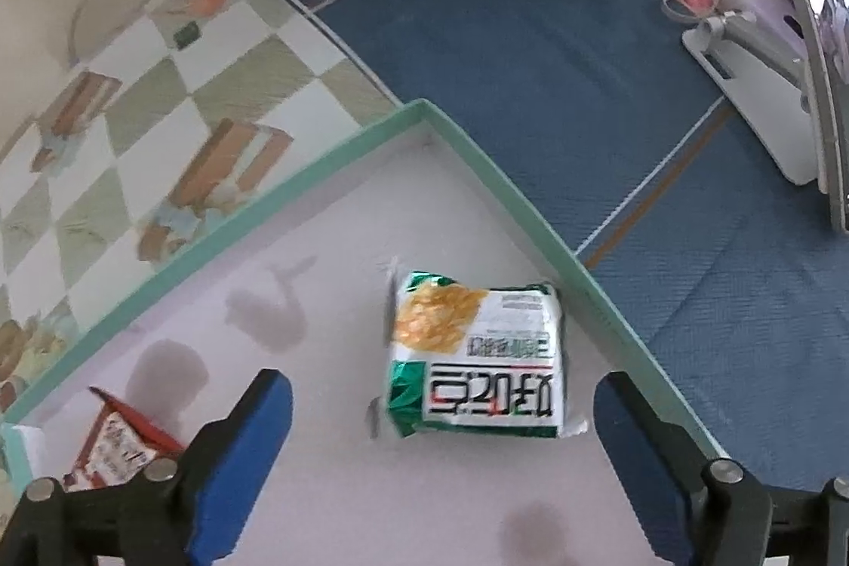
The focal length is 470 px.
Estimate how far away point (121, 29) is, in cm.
29.1
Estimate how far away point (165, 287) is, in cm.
18.6
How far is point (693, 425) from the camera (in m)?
0.14
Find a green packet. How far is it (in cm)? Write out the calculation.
Pixel: (474, 359)
Edge pixels: (389, 353), (562, 355)
Apparent size = sqrt((562 - 389)^2 + (355 - 353)^2) = 173 px
Actual size: about 5.9 cm
Depth = focal length * actual size / apparent size = 470 * 5.9 / 173 = 16.0 cm
